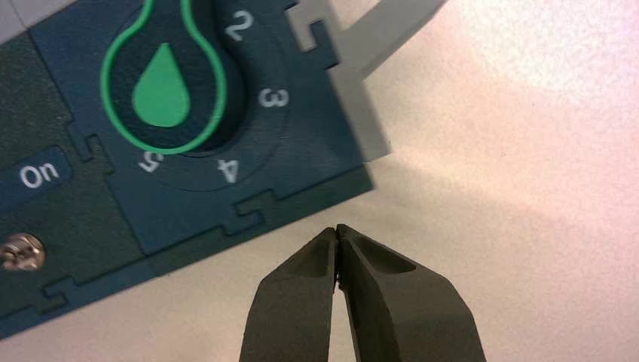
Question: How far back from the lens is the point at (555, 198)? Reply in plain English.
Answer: Seen from the camera, the point at (555, 198) lies at a depth of 19.6 cm.

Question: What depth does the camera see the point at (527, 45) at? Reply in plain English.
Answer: The depth of the point at (527, 45) is 18.4 cm.

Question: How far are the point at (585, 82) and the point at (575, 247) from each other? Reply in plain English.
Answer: The segment joining the point at (585, 82) and the point at (575, 247) has a length of 10.0 cm.

